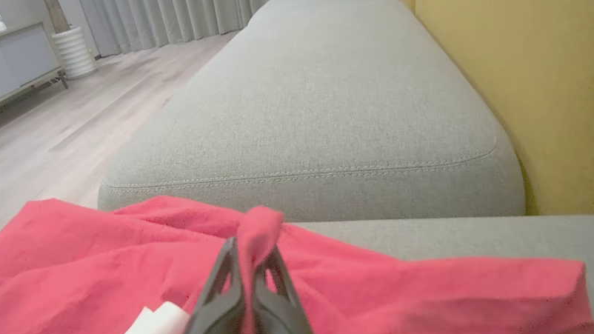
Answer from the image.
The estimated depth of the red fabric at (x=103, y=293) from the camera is 20 cm.
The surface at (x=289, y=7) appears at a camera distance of 145 cm.
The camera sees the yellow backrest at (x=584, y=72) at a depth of 36 cm.
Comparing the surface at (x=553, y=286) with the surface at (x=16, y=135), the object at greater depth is the surface at (x=16, y=135).
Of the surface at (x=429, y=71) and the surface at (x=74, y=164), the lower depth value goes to the surface at (x=429, y=71).
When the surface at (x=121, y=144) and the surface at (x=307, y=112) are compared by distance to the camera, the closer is the surface at (x=307, y=112).
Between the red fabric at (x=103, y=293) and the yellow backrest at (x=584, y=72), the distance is 43 cm.
